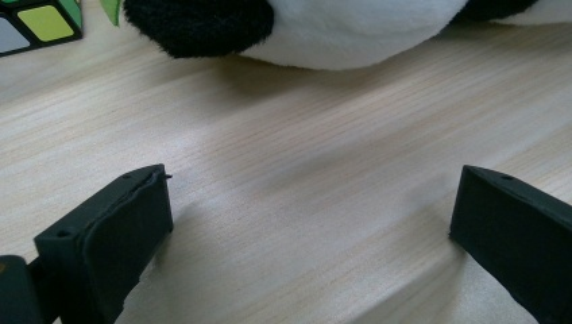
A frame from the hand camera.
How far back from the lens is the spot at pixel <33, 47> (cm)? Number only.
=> 13.1
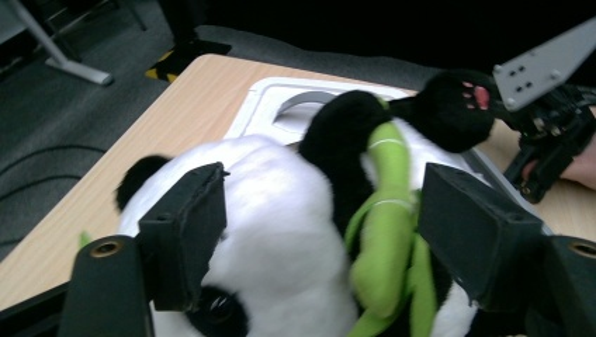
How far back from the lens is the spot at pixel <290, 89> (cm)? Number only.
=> 46.3
